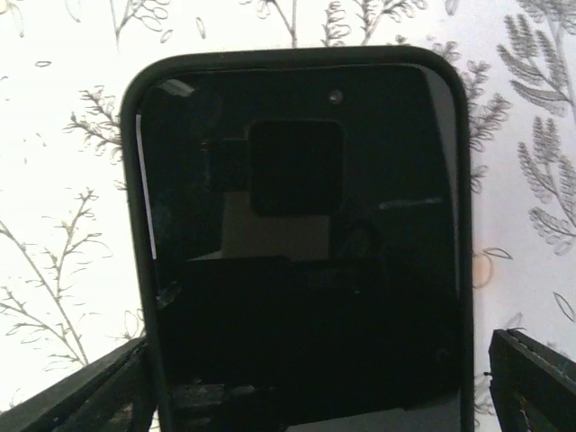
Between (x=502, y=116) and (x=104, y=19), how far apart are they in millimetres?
98

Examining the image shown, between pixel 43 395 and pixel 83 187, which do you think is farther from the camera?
pixel 83 187

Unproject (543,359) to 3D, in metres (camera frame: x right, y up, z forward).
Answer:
(0.048, -0.027, 0.068)

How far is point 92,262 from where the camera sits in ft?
0.317

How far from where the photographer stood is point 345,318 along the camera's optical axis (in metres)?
0.099

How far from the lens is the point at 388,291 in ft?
0.325

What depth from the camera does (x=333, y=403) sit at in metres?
0.102

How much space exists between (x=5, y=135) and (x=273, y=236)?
0.064 m

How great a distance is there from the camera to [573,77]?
0.313 ft

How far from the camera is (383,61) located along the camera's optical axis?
92 millimetres

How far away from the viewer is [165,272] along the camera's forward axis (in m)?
0.095

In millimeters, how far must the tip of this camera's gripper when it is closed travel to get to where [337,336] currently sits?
7

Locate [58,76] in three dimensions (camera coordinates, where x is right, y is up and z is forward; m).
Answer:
(-0.051, 0.031, 0.091)

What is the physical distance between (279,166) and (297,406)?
0.063 meters

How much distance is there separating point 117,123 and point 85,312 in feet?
0.152

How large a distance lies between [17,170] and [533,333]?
5.49 inches

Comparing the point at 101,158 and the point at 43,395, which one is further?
the point at 101,158

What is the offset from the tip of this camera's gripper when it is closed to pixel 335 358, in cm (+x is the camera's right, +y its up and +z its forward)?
(0.2, -0.3, 0.6)

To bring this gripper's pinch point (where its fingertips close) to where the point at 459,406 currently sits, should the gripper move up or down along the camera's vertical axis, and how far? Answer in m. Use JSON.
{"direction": "down", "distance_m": 0.019}

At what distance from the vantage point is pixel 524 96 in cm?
9.5

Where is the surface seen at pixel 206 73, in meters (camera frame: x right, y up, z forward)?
(-0.018, 0.032, 0.090)

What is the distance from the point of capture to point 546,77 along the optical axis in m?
0.095

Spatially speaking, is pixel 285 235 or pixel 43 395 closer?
pixel 43 395

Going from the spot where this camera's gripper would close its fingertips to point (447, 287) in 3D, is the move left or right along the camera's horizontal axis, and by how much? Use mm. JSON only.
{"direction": "right", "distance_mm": 33}

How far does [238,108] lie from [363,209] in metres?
0.038
